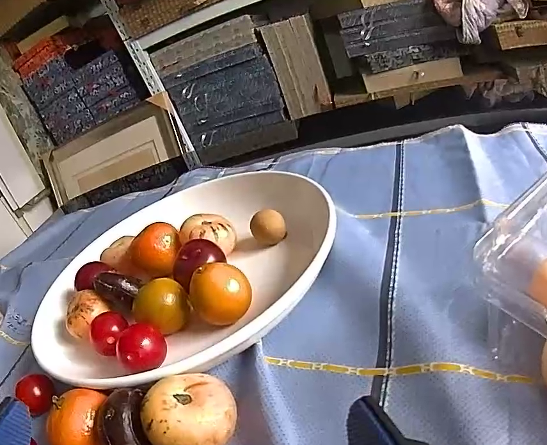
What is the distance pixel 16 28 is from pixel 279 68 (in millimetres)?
1166

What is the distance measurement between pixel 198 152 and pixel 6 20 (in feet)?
3.50

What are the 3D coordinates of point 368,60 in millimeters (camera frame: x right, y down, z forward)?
(331, -534, 1196)

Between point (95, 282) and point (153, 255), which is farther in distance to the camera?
point (153, 255)

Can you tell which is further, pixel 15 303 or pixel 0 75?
pixel 0 75

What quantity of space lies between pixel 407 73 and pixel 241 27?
56.5 cm

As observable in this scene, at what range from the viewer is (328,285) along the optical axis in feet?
0.84

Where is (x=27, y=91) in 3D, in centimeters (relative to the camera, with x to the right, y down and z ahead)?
(-107.5, -66.0, 148.4)

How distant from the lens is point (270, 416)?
0.562ft

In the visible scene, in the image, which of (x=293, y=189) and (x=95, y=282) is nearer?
(x=95, y=282)

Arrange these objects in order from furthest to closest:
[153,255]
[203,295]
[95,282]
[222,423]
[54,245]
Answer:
[54,245] > [153,255] > [95,282] > [203,295] > [222,423]

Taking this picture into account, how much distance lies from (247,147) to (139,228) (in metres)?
1.11

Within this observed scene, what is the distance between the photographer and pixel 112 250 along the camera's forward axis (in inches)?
13.06

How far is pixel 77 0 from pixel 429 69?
143.3cm

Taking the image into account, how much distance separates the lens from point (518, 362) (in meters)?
0.16

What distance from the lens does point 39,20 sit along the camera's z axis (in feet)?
4.50

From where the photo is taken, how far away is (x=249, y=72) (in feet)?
4.31

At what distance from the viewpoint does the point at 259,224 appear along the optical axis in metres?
0.30

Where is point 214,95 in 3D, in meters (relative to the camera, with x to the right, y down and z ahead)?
(-0.197, -0.465, 1.374)

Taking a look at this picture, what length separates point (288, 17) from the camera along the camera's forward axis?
1.26 meters

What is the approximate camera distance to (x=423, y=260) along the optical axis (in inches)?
9.83

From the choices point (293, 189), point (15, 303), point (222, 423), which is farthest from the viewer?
point (15, 303)

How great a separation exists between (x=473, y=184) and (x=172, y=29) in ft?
4.06
